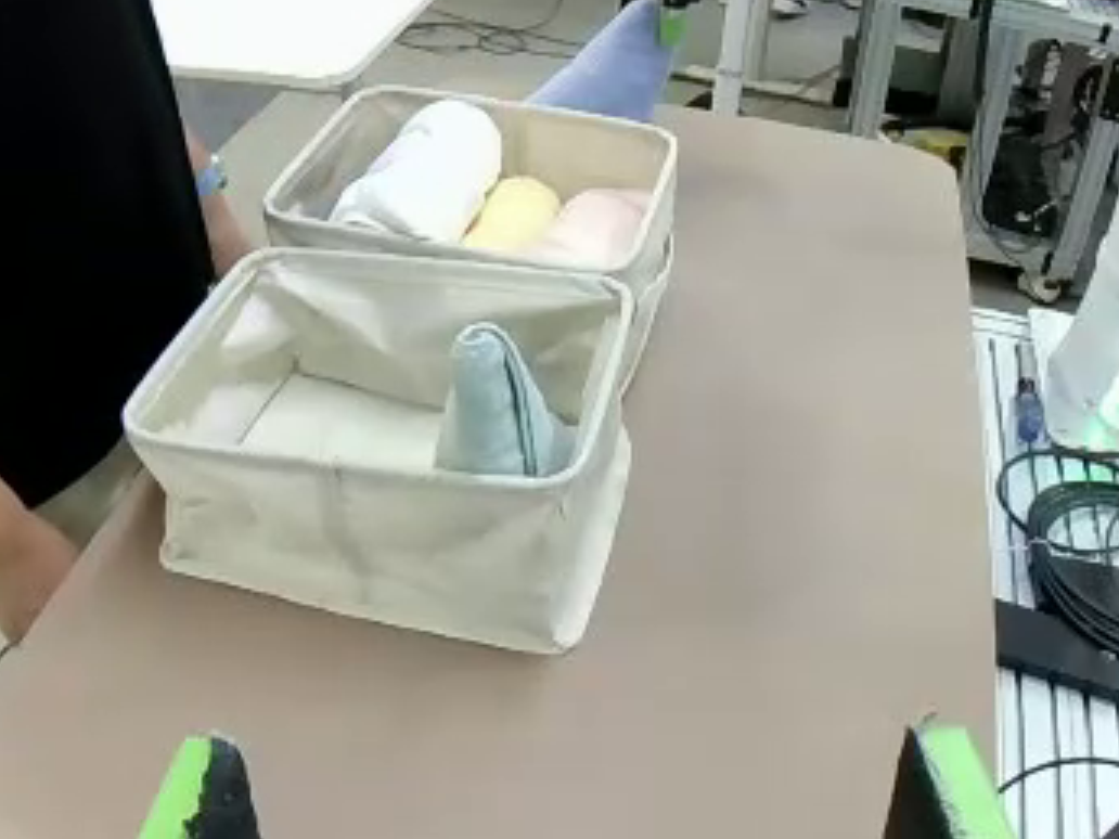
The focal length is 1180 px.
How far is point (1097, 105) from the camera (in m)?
2.373
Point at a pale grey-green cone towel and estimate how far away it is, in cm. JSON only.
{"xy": [496, 398], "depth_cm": 61.2}
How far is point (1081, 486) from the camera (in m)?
1.038
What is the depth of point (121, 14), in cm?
79.1
